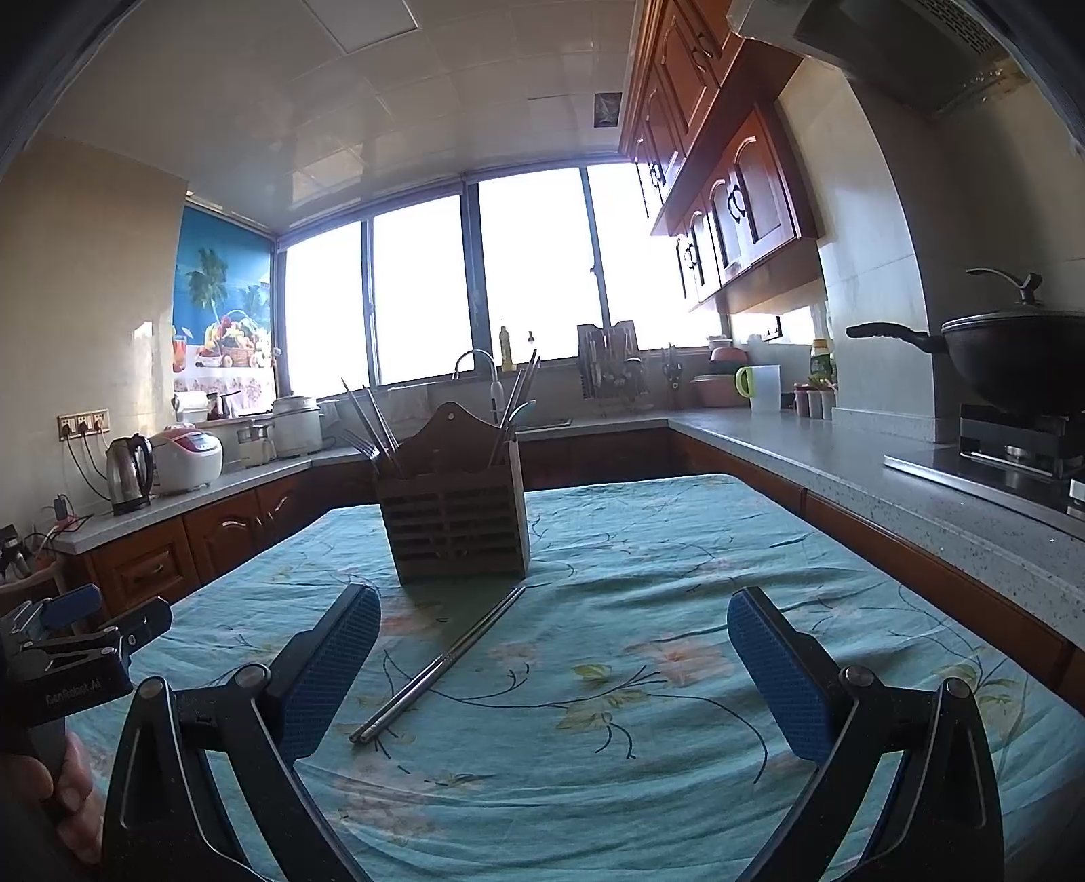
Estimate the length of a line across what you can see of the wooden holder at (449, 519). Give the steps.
True span ~ 18.8 cm
Opposite edges: (441, 405), (458, 576)
Span in the image = sqrt((458 - 441)**2 + (576 - 405)**2) = 172 px
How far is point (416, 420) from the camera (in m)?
1.996
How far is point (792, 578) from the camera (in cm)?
31.0
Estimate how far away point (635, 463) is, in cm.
143.1
